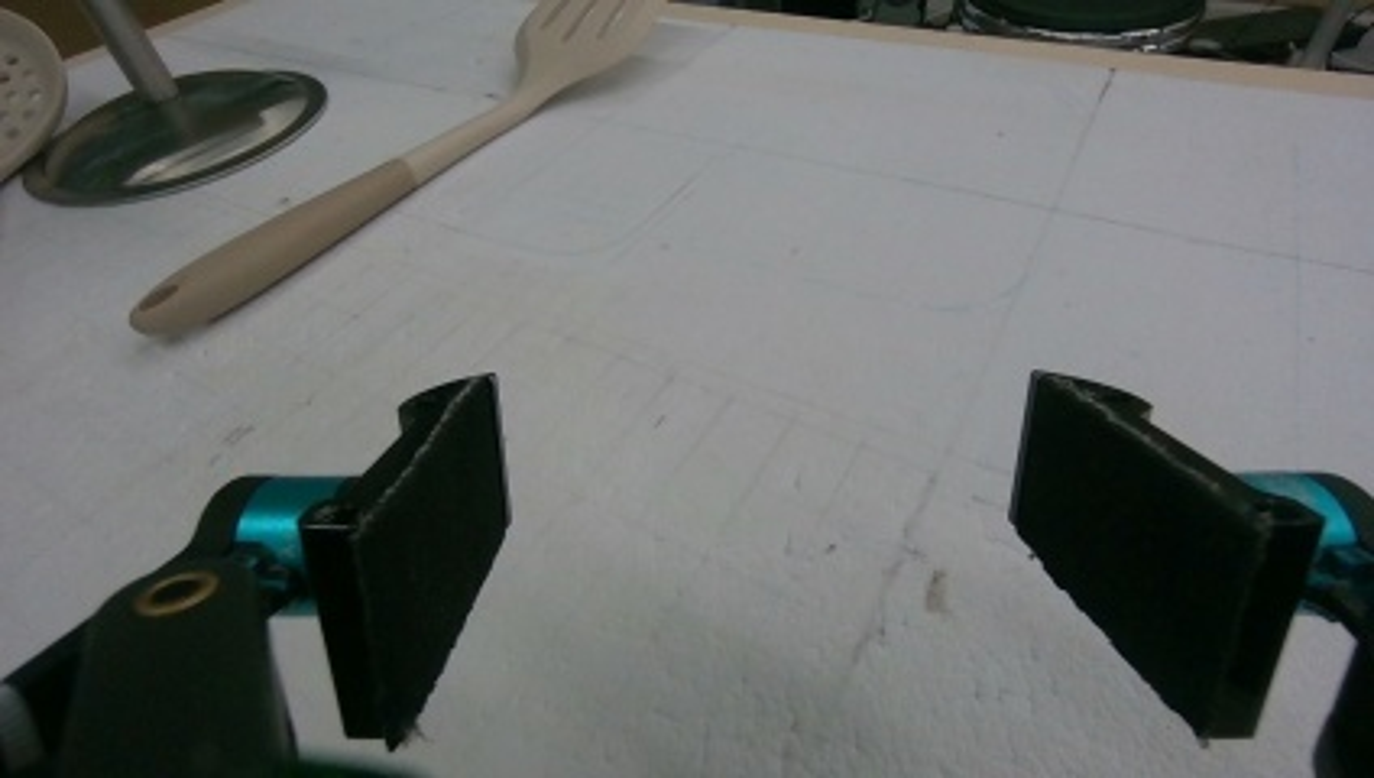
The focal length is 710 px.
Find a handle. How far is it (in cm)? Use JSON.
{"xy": [264, 254], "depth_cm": 25.4}
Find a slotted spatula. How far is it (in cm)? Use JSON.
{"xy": [578, 34], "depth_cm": 35.4}
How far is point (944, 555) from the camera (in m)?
0.162
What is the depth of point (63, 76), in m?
0.368
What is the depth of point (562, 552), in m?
0.172
